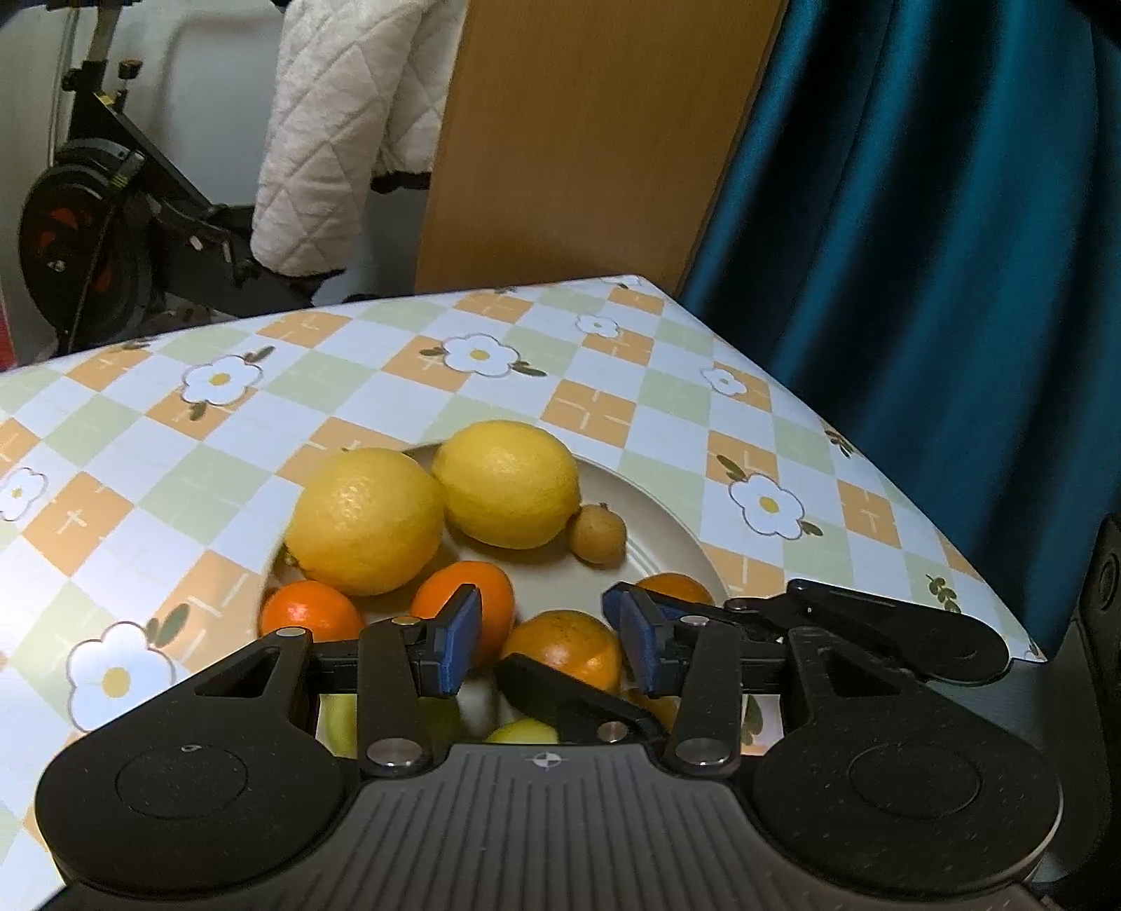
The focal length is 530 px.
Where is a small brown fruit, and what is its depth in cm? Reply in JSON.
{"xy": [597, 532], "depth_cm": 23.2}
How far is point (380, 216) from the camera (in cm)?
91.7
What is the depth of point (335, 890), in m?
0.036
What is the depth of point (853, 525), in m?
0.320
